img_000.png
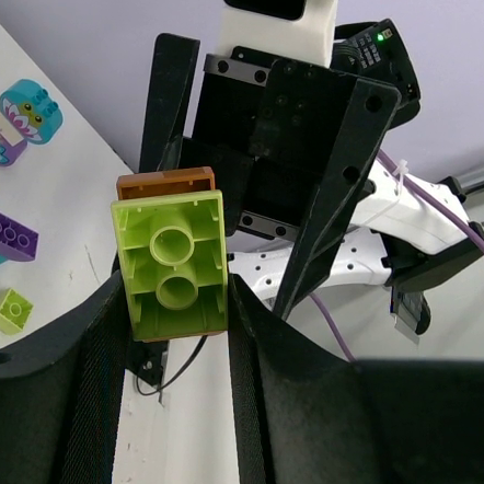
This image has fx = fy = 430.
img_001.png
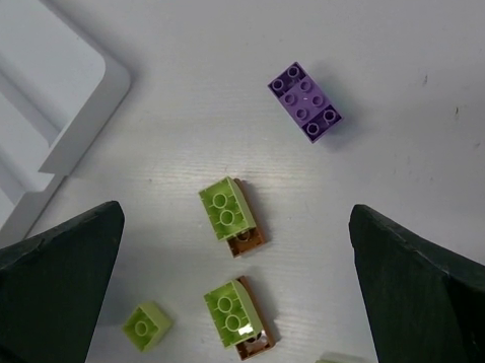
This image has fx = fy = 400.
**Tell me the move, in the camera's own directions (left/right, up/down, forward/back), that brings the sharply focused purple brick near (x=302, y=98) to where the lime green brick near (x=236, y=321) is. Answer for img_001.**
Left: 5.3 centimetres / down: 18.4 centimetres / forward: 1.1 centimetres

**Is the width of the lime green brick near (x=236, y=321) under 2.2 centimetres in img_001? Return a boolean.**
False

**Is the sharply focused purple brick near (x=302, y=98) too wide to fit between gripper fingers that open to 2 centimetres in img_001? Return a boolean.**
True

